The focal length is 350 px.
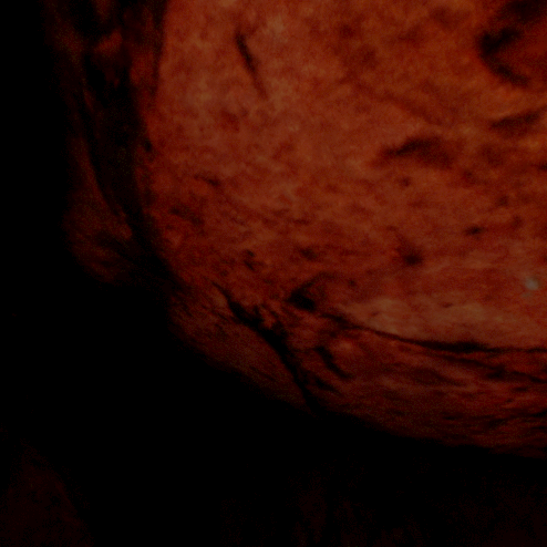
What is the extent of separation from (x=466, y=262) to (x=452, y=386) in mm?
1600

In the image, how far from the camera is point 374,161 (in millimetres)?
2991

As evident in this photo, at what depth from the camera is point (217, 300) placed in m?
5.00

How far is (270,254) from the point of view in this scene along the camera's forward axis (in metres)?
4.05

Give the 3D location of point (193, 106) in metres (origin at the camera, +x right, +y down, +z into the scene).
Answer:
(-0.77, -1.62, 3.56)

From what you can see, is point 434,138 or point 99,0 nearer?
point 434,138

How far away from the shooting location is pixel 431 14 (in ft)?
7.70

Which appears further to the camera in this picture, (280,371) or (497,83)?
(280,371)

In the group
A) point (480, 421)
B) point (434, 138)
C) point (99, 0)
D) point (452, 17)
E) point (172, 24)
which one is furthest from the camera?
point (480, 421)

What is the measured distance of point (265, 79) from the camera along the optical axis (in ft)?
10.1

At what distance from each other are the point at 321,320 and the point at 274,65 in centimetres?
265

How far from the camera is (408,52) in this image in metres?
2.51

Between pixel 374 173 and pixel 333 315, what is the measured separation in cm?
171

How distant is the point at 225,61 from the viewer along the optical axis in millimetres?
3160

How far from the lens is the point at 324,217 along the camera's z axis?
11.4 feet

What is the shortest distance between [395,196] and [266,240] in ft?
4.93

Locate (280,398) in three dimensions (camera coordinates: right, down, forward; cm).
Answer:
(13, 214, 599)

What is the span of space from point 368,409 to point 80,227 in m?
5.20

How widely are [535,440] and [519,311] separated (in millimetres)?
2101

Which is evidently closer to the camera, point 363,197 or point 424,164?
point 424,164

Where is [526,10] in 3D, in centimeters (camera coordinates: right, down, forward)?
(154, -160, 213)

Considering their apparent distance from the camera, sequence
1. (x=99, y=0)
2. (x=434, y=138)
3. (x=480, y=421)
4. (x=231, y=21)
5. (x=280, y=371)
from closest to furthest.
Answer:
1. (x=434, y=138)
2. (x=231, y=21)
3. (x=99, y=0)
4. (x=480, y=421)
5. (x=280, y=371)

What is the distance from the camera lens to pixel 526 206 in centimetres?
264
